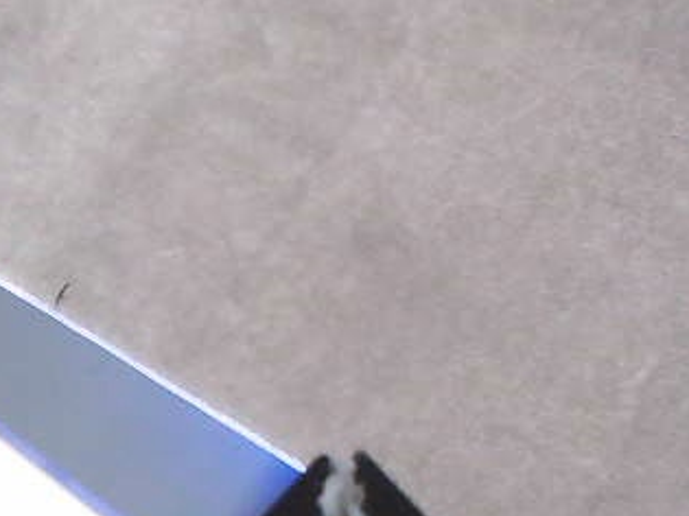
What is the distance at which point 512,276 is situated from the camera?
1.080ft

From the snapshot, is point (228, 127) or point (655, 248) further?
point (228, 127)

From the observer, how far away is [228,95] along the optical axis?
0.403m

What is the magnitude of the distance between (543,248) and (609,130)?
4.7 cm

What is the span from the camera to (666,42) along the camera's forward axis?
34.0 centimetres

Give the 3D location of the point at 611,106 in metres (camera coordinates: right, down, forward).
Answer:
(0.091, -0.052, 0.339)

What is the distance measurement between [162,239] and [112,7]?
12.5cm

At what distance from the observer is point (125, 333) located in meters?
0.377

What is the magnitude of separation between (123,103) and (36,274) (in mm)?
81

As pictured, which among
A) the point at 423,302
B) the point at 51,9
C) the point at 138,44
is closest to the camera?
the point at 423,302

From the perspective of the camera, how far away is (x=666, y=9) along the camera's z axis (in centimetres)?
34.5

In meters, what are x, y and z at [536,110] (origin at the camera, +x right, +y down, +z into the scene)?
(0.068, -0.052, 0.349)

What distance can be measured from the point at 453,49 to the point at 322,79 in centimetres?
5.3

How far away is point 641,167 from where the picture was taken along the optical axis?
0.327 m

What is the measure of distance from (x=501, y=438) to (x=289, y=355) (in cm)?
8.3

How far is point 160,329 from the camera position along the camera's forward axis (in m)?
0.372

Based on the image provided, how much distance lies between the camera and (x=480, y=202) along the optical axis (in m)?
0.344

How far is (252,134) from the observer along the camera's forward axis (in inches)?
15.41

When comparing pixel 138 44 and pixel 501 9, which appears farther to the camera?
pixel 138 44

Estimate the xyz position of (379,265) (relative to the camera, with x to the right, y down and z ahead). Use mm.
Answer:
(12, 3, 349)

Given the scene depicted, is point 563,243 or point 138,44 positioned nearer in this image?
point 563,243

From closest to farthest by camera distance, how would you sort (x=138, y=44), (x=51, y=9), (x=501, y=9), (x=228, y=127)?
(x=501, y=9) → (x=228, y=127) → (x=138, y=44) → (x=51, y=9)

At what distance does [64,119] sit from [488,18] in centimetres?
18.8
